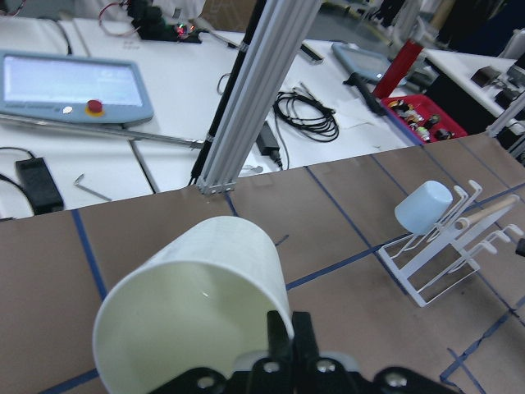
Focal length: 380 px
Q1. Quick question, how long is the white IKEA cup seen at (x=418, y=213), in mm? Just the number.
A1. 103

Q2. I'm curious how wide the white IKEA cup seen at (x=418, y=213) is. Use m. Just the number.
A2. 0.065

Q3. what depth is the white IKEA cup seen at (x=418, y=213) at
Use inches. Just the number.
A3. 27.2

